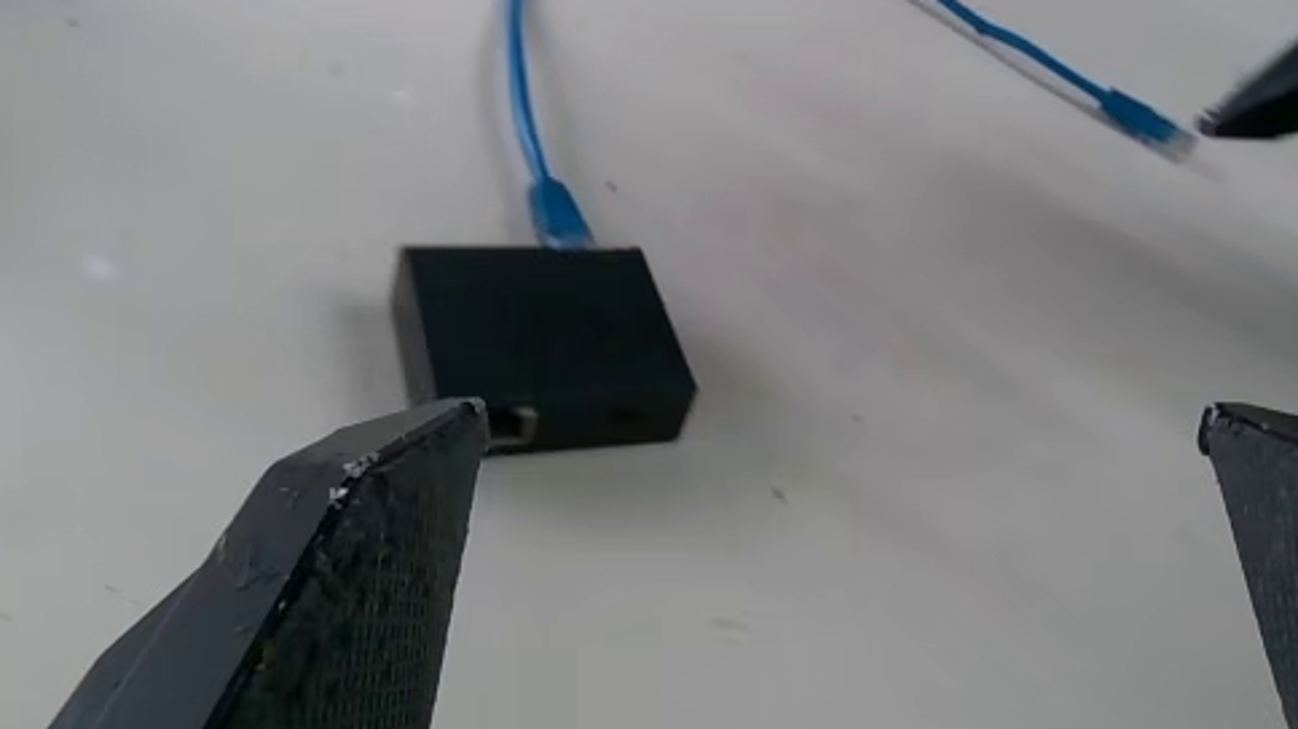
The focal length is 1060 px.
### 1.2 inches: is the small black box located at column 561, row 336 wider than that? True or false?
true

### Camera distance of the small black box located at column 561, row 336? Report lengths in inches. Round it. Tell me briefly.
Somewhere near 8 inches.

